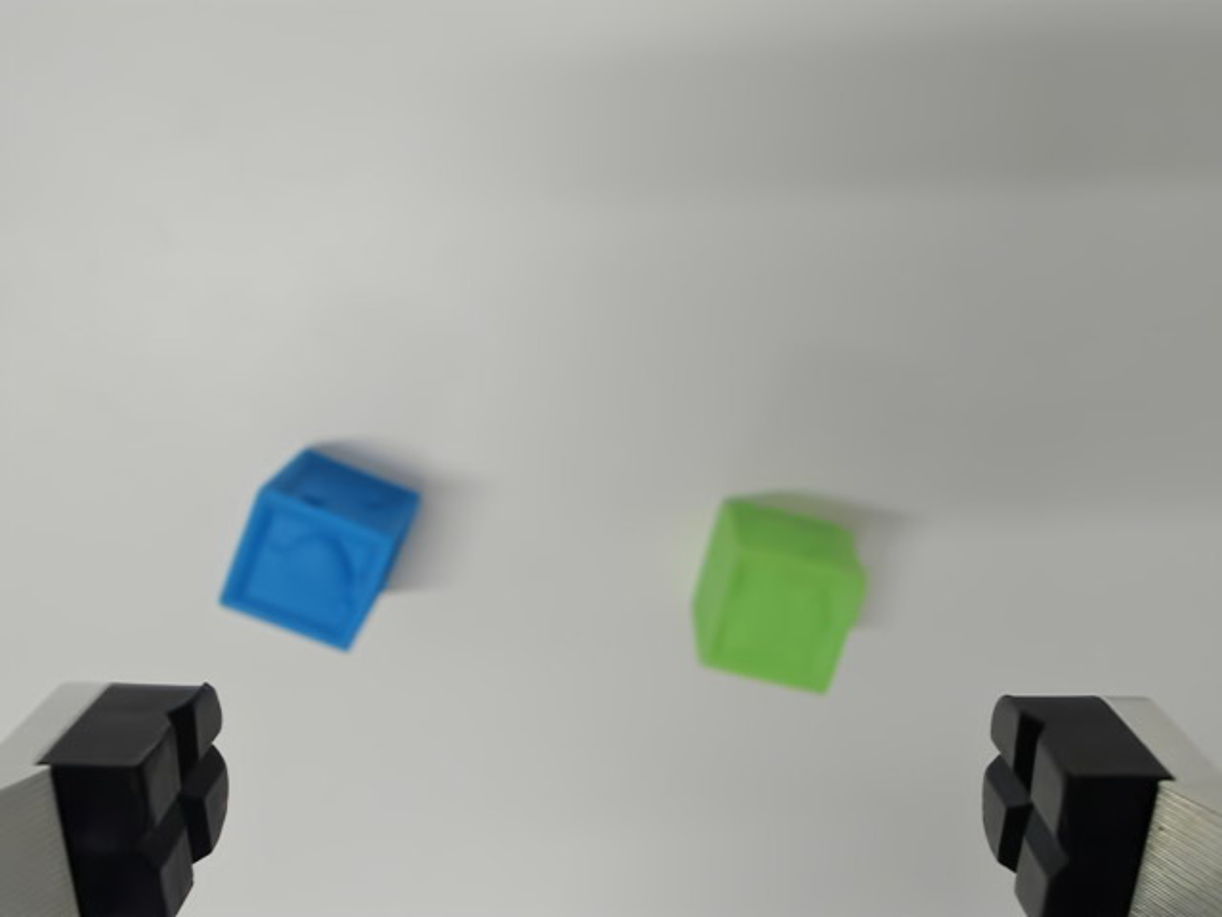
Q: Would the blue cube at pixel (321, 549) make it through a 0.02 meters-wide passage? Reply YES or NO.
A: NO
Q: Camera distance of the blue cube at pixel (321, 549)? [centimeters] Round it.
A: Its depth is about 38 centimeters.
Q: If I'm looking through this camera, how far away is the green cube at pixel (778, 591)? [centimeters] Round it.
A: Its depth is about 38 centimeters.
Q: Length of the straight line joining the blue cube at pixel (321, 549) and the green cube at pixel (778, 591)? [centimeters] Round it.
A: 18 centimeters or so.
